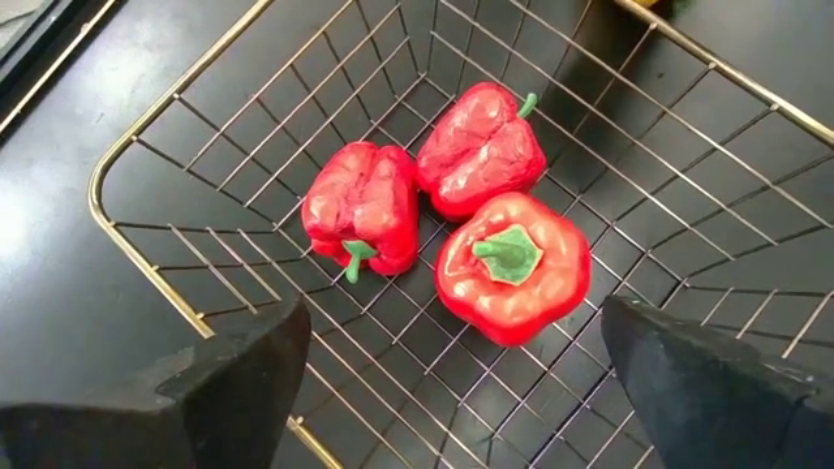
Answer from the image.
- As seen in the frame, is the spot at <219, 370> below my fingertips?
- Yes.
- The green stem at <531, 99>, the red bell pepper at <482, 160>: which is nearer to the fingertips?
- The red bell pepper.
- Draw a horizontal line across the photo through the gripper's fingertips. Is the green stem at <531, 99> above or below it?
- Above.
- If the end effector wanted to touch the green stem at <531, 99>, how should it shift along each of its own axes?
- Right by 0.055 m / up by 0.048 m / forward by 0.169 m.
